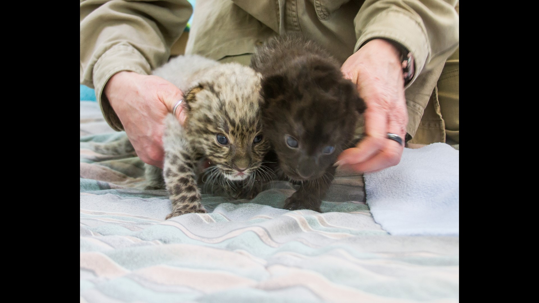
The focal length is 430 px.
(1) What's the range from the camera to the terrycloth towel near (417, 192)? Round it.
Solution: about 46 cm
(2) Range to the spot at pixel (301, 144)? Round it.
Solution: about 41 cm
(3) Range to the spot at pixel (289, 77)? Round it.
Solution: about 41 cm
(4) Say how far the terrycloth towel near (417, 192) is from the spot at pixel (225, 9). Round it.
Solution: about 40 cm
(5) Does the spot at pixel (225, 9) appear deeper in the image than the spot at pixel (429, 27)?
Solution: yes
(6) What's the distance between the spot at pixel (301, 144) and the spot at pixel (429, 27)? Round it.
Solution: about 23 cm
